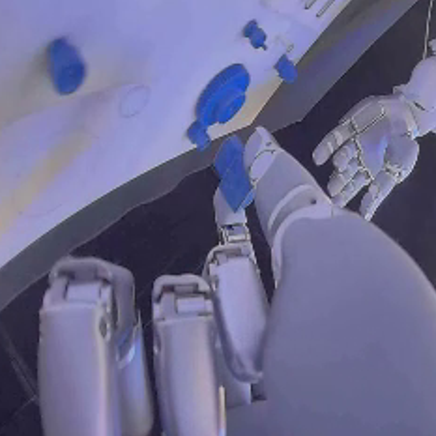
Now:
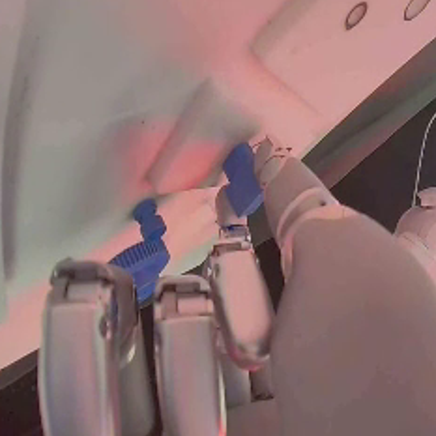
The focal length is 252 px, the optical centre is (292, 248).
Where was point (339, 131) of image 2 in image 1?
out of view
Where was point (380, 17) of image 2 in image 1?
out of view
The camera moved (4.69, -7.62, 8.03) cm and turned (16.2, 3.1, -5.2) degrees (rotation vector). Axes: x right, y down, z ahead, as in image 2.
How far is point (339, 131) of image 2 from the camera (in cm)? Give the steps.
Match in image 1: out of view, so can't triangulate
Depth ≈ 25.7 cm
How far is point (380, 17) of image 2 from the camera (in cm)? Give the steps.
Match in image 1: out of view, so can't triangulate
Depth ≈ 10.1 cm
